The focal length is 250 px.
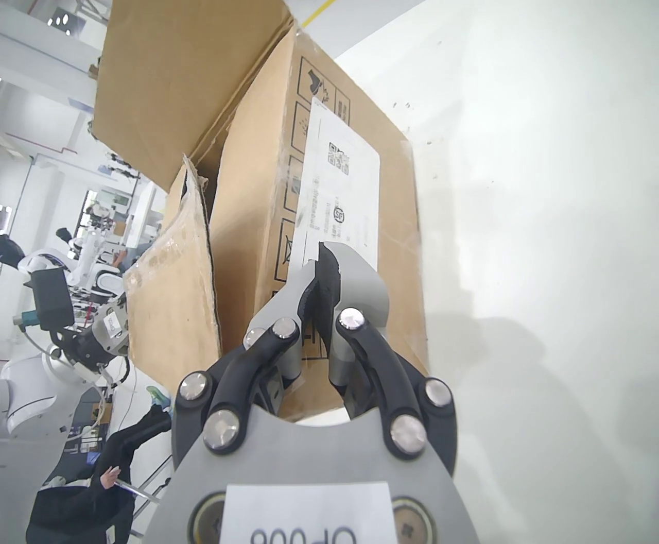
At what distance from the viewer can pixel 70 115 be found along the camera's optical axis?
4612 millimetres

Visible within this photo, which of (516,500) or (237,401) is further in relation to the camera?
(516,500)

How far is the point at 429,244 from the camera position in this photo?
0.215m

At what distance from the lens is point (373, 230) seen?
17.4cm

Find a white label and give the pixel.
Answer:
[309,510]

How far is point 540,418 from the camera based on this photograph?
13.7cm

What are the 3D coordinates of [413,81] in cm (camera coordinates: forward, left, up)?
(26.5, -10.0, 20.2)

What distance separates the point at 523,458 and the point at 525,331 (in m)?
0.077

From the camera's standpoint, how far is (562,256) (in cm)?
14.7

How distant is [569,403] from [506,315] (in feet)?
0.194

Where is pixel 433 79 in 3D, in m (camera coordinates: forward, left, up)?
(0.246, -0.115, 0.192)

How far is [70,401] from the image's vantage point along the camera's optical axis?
29.8 centimetres

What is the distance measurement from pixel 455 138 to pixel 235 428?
0.262 meters

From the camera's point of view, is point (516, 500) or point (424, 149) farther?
point (424, 149)

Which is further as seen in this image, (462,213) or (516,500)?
(462,213)

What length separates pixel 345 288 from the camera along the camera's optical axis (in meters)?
0.093

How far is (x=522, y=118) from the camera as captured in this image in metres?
0.179

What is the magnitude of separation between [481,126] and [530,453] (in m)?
0.241
